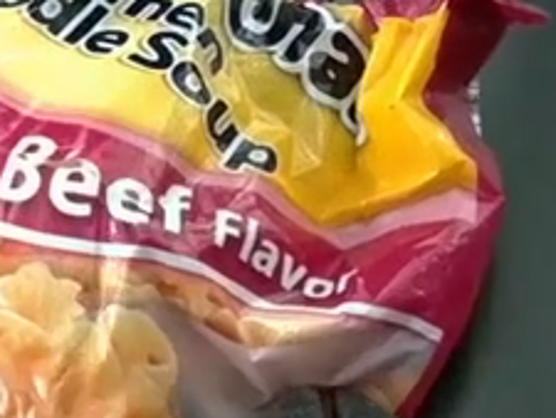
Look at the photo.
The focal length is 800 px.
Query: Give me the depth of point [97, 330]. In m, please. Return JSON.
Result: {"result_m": 0.102}
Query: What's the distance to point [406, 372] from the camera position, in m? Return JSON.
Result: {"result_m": 0.112}
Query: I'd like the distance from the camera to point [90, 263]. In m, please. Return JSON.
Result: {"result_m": 0.105}
